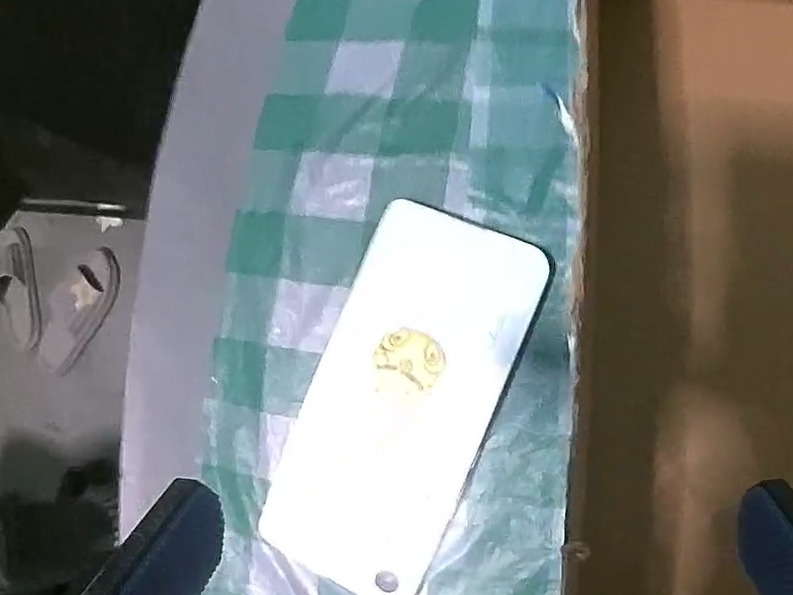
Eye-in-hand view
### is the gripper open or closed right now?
It's open, with the fingertips far apart at the bottom corners of the view.

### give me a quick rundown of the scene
A phone-like device with a bright white face and a yellow frowning cartoon face on it lies on a green and white checked cloth with a shiny, plastic-looking surface. There's a plain brown area to the right. Off to the left, past a pale grey edge, some light-coloured slippers sit on the floor.

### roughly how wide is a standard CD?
A standard CD is about 12 cm across.

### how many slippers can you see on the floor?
Two slippers are visible, one of them cut off by the left edge.

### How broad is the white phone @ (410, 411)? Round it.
~8 cm

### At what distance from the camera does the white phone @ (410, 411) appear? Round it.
~25 cm

